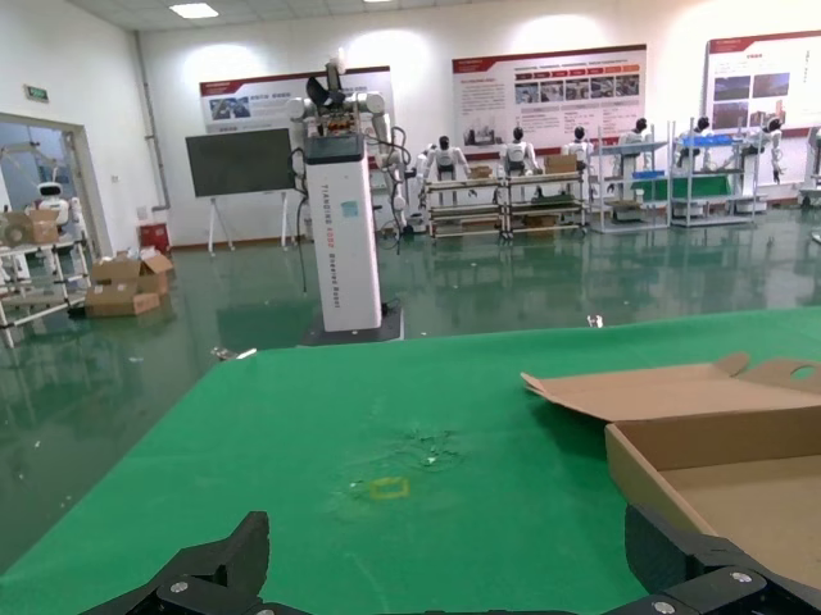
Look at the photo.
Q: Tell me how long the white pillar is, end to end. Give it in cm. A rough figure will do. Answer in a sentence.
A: That's around 109cm.
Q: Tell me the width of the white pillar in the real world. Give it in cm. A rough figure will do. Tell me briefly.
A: Looks like 33cm.
